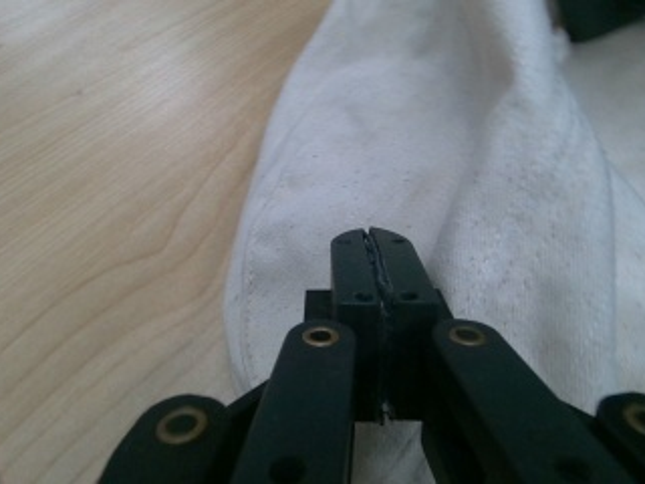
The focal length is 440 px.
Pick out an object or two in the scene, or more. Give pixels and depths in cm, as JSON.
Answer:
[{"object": "cloth", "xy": [498, 202], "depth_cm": 13.0}]

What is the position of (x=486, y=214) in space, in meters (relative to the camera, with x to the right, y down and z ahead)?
(0.048, -0.008, 0.127)

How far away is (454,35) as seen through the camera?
20.7 centimetres

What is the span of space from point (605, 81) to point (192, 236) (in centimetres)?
20.6

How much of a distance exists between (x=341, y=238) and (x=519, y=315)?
0.161 feet

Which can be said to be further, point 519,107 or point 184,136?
point 184,136

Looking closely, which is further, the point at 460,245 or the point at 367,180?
the point at 367,180

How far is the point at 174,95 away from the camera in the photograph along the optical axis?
0.663 feet

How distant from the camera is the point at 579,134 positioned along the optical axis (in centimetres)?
14.4

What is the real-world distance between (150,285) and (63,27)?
0.564 ft

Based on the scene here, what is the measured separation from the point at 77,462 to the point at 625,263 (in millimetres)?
188

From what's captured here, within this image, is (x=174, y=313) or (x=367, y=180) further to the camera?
(x=367, y=180)

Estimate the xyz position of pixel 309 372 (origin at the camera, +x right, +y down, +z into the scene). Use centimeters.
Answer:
(-0.2, 1.9, 6.5)

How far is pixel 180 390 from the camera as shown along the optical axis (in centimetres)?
13.1

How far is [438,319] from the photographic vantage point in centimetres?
8.0

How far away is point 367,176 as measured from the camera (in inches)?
6.75

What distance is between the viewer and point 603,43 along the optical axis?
0.220 meters

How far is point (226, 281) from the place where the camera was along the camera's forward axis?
147 mm
